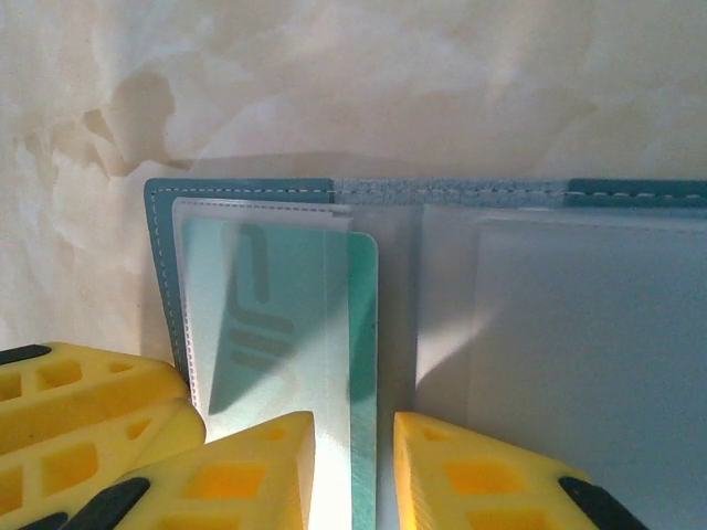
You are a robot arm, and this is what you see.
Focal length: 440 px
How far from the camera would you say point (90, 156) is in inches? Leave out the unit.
5.3
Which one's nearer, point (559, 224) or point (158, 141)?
point (559, 224)
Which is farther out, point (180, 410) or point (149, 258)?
point (149, 258)
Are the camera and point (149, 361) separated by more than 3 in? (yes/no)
yes
